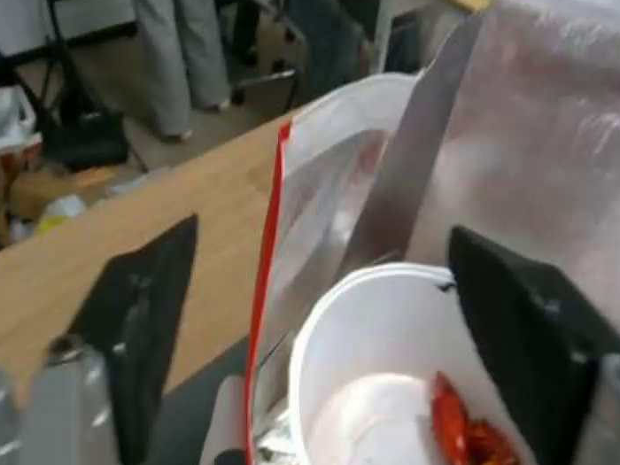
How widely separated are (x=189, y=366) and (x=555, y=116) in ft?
1.259

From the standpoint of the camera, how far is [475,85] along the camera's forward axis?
13.67 inches

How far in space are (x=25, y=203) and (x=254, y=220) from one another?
1.320 meters

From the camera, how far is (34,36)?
2289 mm

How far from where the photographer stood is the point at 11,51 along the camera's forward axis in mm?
2252

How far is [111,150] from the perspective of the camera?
1.825m

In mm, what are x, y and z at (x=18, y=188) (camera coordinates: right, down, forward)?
(-1063, -122, 1501)

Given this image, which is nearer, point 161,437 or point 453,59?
point 453,59

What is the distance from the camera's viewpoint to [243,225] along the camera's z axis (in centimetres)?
60.2

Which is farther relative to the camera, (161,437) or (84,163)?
(84,163)

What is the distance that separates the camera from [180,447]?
40.5 centimetres

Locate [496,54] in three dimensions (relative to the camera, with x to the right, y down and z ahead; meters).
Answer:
(0.139, -0.100, 0.330)

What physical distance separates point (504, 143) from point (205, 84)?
1.919 meters

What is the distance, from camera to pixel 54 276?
1.678ft

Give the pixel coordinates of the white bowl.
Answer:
[376, 393]

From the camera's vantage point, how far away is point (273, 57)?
8.401 ft

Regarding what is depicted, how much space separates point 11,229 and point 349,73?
1338 mm

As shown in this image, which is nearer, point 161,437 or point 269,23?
point 161,437
